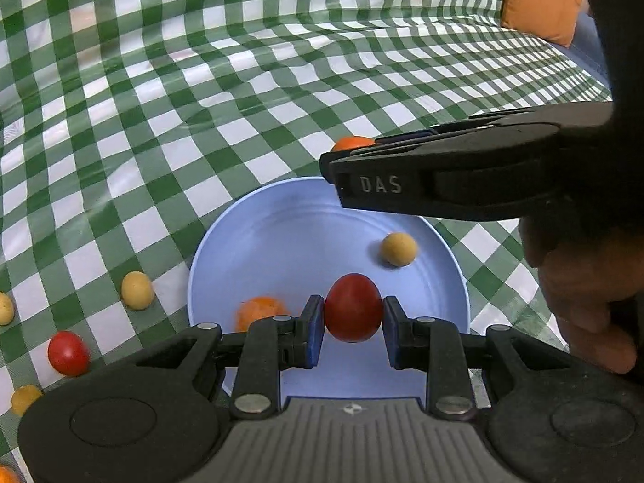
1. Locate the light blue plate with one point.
(282, 236)
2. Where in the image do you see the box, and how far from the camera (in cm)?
No box in view.
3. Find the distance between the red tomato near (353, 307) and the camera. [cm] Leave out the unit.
13.6
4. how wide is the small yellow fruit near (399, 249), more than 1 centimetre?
Yes.
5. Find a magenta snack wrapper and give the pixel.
Not in the image.
